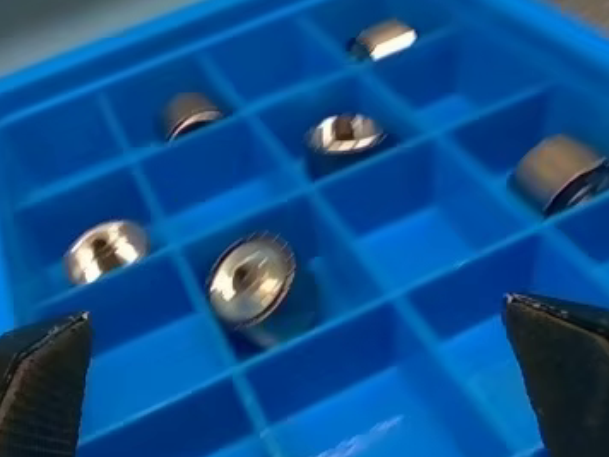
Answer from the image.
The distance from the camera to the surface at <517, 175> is 25 cm.
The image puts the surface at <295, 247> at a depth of 26 cm.
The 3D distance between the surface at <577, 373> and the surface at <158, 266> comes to 17 cm.
